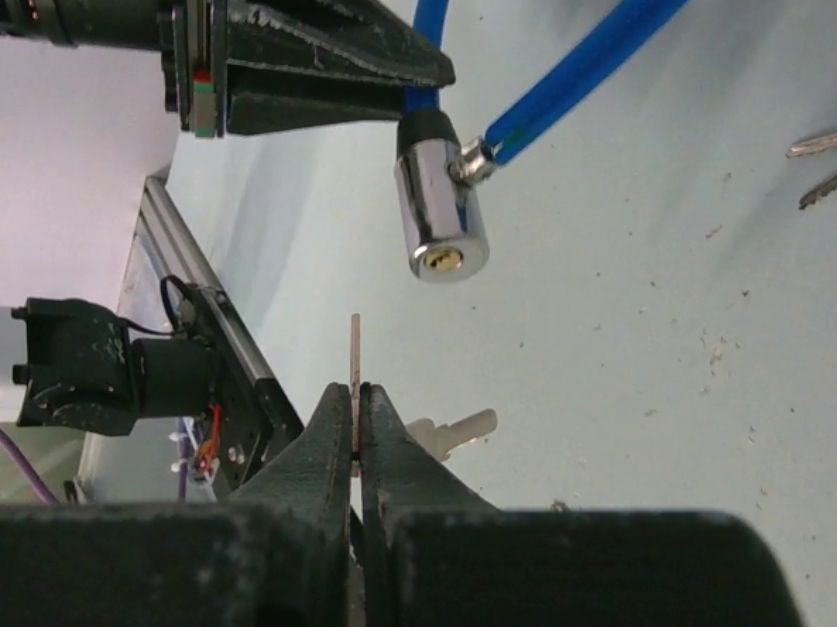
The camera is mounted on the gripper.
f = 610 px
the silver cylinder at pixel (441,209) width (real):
2.3 cm
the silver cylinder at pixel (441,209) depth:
18.2 cm
